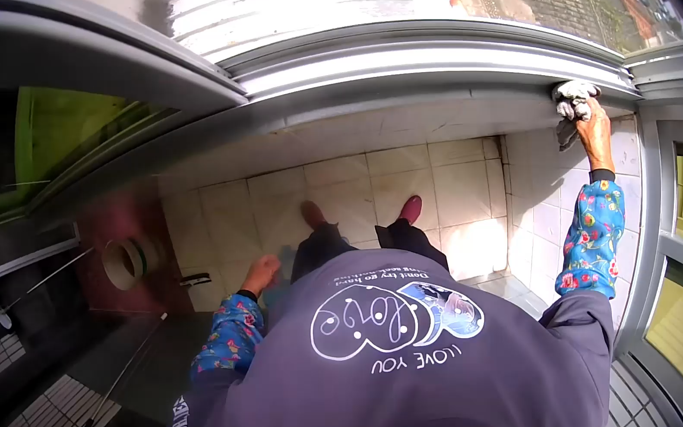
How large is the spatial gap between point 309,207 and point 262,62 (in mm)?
888

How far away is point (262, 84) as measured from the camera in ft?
1.117

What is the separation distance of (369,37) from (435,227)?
39.92 inches

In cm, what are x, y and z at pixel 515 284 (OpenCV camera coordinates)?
(81.0, 32.0, 101.3)

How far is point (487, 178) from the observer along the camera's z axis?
3.669ft

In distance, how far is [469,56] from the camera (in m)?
0.303

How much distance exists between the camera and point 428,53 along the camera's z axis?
0.312 m

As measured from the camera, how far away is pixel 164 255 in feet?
4.070

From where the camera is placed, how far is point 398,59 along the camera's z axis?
0.318 metres

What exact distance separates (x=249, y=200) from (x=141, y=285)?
748mm

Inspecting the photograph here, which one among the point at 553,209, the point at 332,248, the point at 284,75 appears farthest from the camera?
the point at 332,248

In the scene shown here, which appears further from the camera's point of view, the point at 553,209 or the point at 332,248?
the point at 332,248

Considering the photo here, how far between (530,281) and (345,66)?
116.6 centimetres

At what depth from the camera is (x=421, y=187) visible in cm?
116.6

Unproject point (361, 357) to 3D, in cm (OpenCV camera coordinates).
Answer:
(1.6, 10.9, 18.1)

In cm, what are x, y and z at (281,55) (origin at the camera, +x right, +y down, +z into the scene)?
(-8.4, -23.0, 33.2)

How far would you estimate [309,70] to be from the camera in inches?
13.11

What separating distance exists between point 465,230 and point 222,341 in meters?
1.147

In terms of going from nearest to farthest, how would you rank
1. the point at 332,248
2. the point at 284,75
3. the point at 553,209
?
the point at 284,75 → the point at 553,209 → the point at 332,248

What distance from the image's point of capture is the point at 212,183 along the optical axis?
122.3 cm

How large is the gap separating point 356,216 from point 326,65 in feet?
3.085
